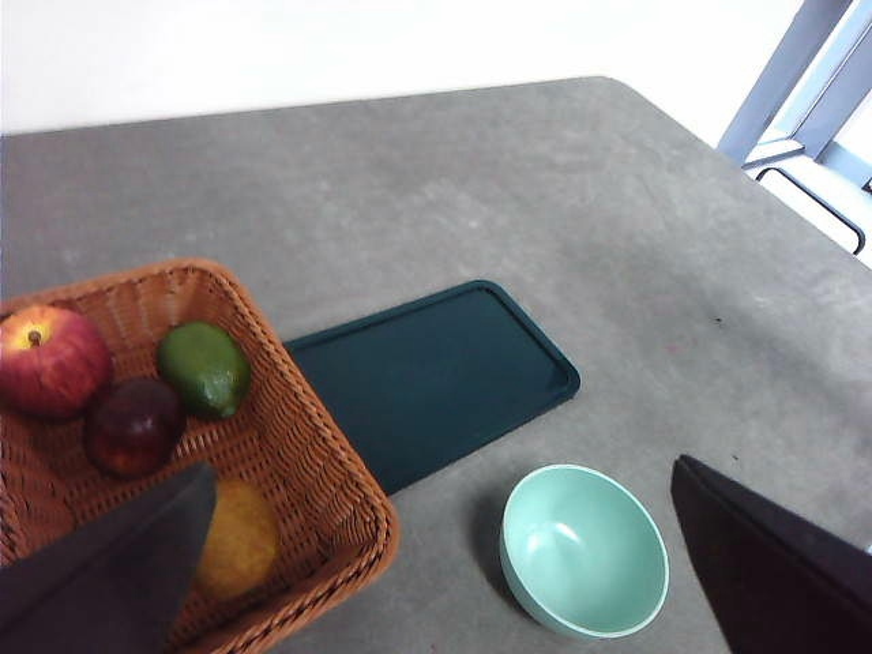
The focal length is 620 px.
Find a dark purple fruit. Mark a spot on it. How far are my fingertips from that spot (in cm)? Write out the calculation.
Where the fingertips would meet: pixel (451, 476), depth ≈ 12.3 cm
Dark purple fruit: pixel (134, 423), depth ≈ 38.8 cm
Ahead = object depth − fingertip depth = 38.8 − 12.3 = 26.5 cm
Right of the fingertips ≈ -19.5 cm
Down from the fingertips ≈ 3.0 cm
Total distance = √(ahead² + right² + down²) = √(26.5² + (-19.5)² + 3.0²) = 33.0 cm
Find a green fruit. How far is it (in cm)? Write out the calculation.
Position in the image: (200, 361)
Edges: (175, 329), (236, 409)
Apparent size = √((236 − 175)² + (409 − 329)²) = 101 px
Real size ≈ 7.4 cm
Depth = focal length × real size ÷ apparent size = 620 × 7.4 ÷ 101 = 45.4 cm
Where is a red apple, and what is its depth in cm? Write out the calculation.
Position in the image: (56, 361)
Edges: (56, 308), (56, 418)
Apparent size = 418 − 308 = 110 px
Real size ≈ 7.3 cm
Depth = focal length × real size ÷ apparent size = 620 × 7.3 ÷ 110 = 41.1 cm
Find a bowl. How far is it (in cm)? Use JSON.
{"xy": [582, 551], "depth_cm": 47.8}
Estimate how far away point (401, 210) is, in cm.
71.5
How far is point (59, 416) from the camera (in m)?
0.414
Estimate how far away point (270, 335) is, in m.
0.465
